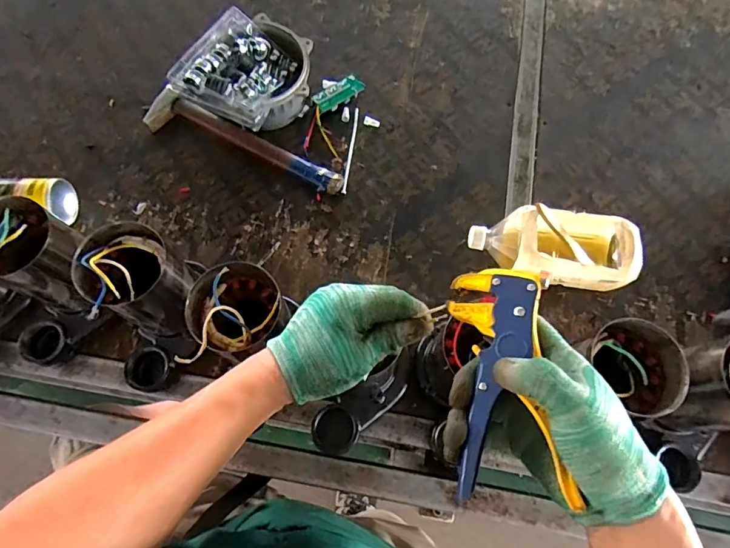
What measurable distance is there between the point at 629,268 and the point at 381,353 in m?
0.368

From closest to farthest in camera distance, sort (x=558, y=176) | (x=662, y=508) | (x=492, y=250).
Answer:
(x=662, y=508) < (x=492, y=250) < (x=558, y=176)

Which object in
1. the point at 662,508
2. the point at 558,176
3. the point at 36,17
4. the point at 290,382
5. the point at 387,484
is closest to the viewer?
the point at 662,508

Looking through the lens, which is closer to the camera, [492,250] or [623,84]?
[492,250]

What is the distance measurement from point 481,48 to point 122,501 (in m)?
0.786

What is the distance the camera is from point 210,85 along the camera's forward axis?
0.611 m

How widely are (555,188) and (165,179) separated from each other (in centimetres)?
58.3

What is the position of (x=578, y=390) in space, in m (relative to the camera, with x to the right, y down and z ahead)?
(0.133, 0.073, 0.281)

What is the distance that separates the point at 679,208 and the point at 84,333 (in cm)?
84.2

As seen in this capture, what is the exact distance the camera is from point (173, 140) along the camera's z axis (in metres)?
0.699

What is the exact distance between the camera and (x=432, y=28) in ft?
2.539

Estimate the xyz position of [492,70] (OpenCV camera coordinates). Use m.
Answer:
(0.210, -0.335, 0.743)

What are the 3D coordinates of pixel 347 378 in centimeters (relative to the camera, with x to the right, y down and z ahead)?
(-1.4, 8.4, 36.3)

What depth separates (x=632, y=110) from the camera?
0.710 meters

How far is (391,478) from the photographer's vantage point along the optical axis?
0.550 meters

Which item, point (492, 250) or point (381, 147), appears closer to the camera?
point (492, 250)

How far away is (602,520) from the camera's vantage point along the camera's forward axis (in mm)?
289

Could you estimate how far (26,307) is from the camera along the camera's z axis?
0.593 meters

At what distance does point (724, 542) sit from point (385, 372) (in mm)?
438

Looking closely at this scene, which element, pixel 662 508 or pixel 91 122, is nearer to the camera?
pixel 662 508

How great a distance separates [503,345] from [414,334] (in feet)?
0.250

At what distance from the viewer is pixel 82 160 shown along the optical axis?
691 millimetres

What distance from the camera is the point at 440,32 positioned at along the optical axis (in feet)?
2.532
